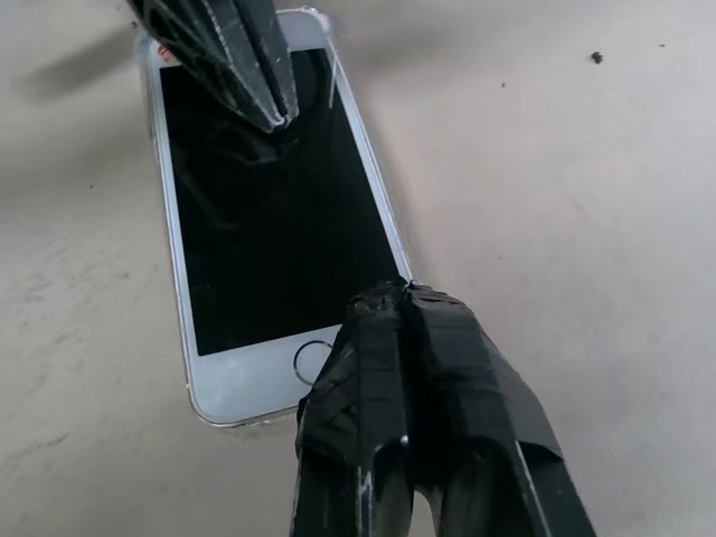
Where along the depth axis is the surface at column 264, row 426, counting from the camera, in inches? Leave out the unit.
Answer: 3.9
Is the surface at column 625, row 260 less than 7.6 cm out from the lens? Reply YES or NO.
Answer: NO
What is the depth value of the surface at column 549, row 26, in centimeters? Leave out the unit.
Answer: 14.2
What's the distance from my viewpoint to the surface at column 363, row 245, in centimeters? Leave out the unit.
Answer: 11.3
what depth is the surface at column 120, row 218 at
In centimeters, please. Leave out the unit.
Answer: 11.6
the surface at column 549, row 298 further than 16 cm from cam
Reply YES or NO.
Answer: NO
